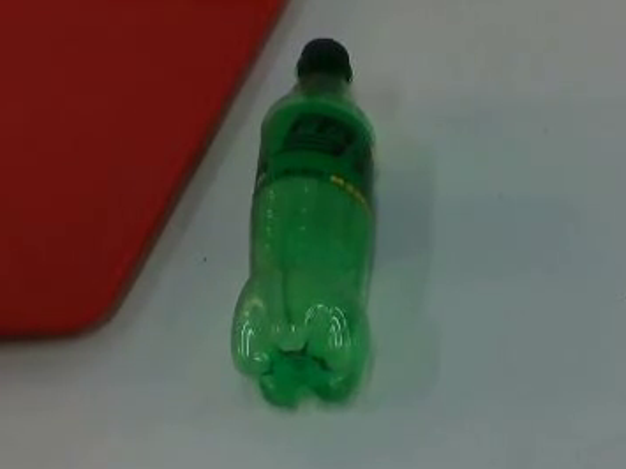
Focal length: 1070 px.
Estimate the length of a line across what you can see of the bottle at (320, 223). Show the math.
Actual size ≈ 5.9 cm
Endpoints: (251, 221), (373, 225)
Size in pixels = √((373 − 251)² + (225 − 221)²) = 122 px
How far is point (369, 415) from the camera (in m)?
0.491
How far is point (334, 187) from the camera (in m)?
0.512
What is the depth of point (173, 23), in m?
0.706
